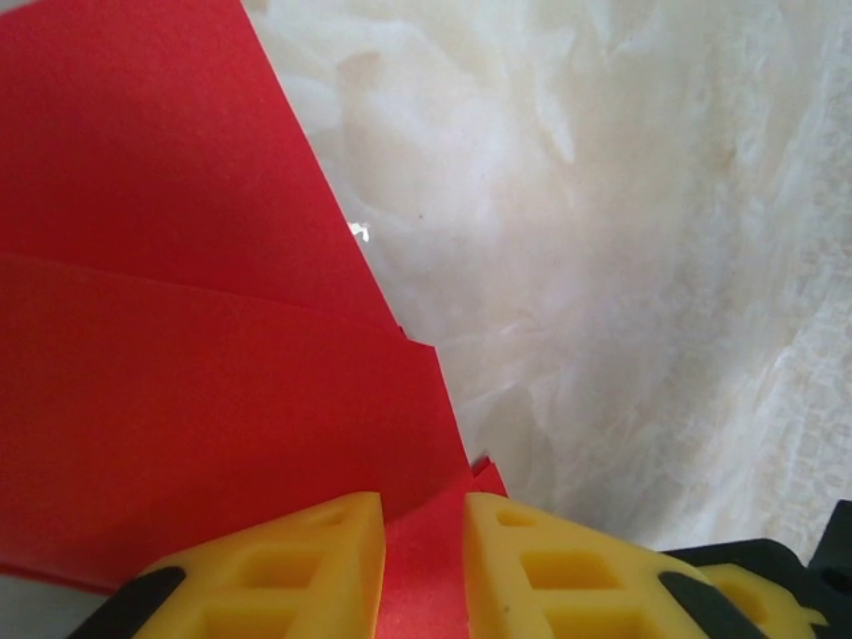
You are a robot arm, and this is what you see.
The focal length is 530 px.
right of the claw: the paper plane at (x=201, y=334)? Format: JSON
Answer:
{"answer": false}
